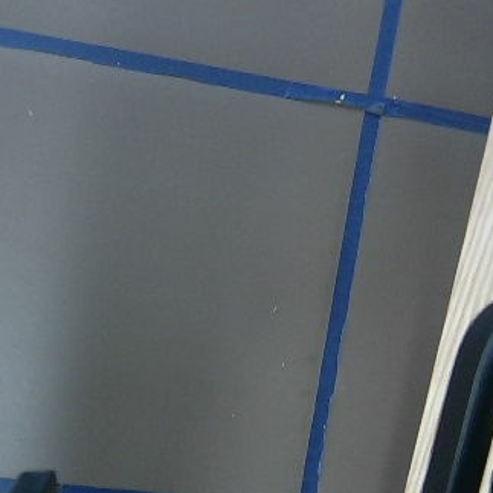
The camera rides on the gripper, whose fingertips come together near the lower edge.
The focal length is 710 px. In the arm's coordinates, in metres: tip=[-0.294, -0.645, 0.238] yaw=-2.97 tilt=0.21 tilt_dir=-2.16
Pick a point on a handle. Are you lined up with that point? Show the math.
Handle: at (467, 460)
Where the gripper would land: (188, 365)
Offset right in the image ≈ 0.035 m
Offset up in the image ≈ 0.011 m (measured parallel to the ground, though from here the point appears below the landing spot)
Image right, in the arm's axes = (cos(yaw), sin(yaw)) = (cos(-2.97), sin(-2.97)) = (-0.985, -0.171)
Image up, in the arm's axes = (-sin(yaw), cos(yaw)) = (0.171, -0.985)
Move = offset right * image right + offset up * image up = 0.035 * (-0.985, -0.171) + 0.011 * (0.171, -0.985) = (-0.033, -0.017) m
Goal = tip + move = (-0.294, -0.645) + (-0.033, -0.017) = (-0.327, -0.662) m
Length of the move = sqrt((-0.033)^2 + (-0.017)^2) = 0.037 m
Lined up (within 0.02 m)? 0.037 >= 0.02, so no
